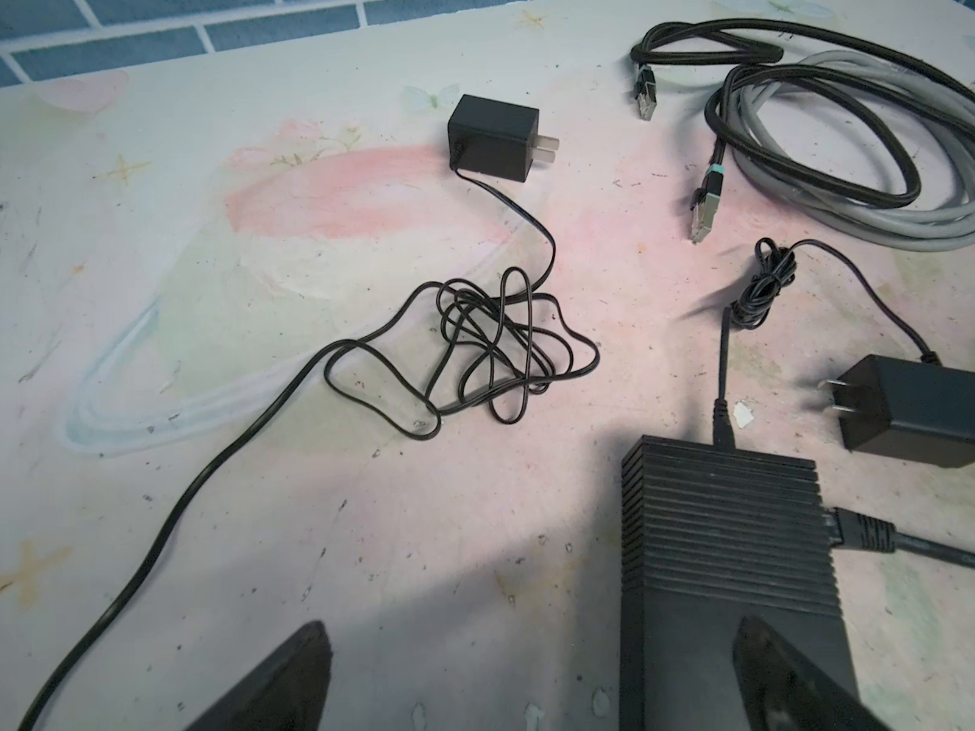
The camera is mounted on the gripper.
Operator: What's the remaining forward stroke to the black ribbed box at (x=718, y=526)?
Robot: 4.5 cm
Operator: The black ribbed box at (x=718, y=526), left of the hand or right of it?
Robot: right
